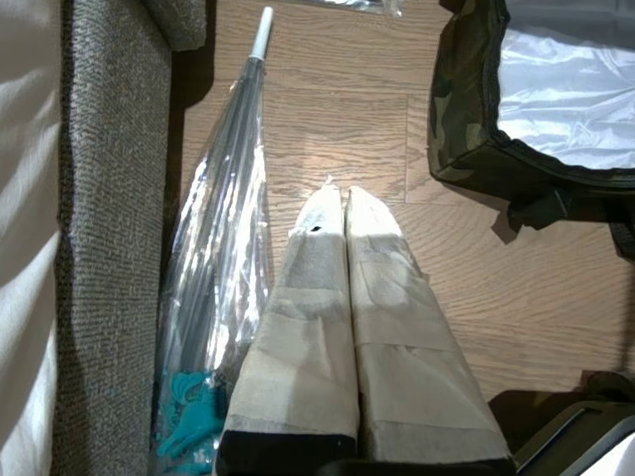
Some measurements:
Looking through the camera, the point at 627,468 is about 39 cm away.
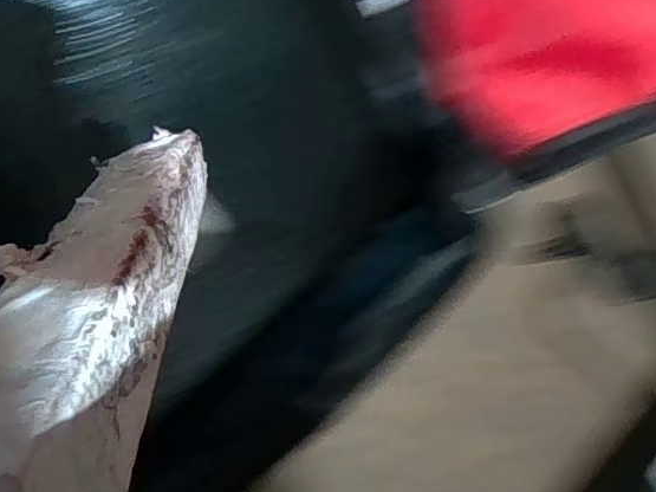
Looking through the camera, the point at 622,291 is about 54 cm away.
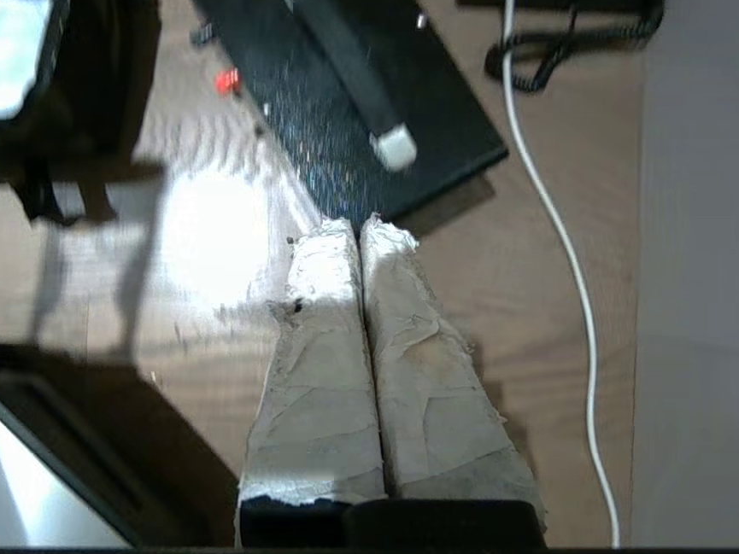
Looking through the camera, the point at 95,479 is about 36 cm away.
